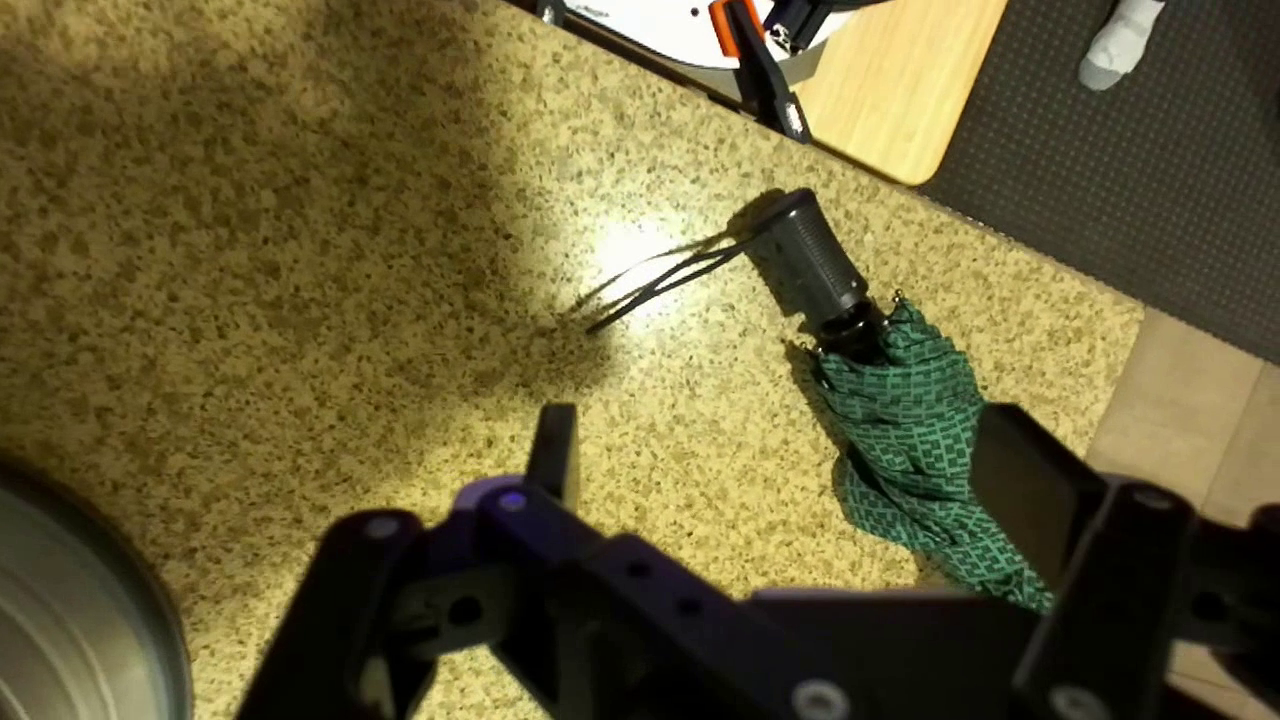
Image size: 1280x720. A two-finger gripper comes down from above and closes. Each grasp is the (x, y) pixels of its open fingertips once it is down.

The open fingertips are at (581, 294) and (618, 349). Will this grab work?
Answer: No

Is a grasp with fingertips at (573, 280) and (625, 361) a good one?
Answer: No

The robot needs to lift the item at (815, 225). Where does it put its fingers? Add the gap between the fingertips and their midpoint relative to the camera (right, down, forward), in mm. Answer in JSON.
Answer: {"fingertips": [[677, 233], [710, 289]], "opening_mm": 32, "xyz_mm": [24, -48, 353]}

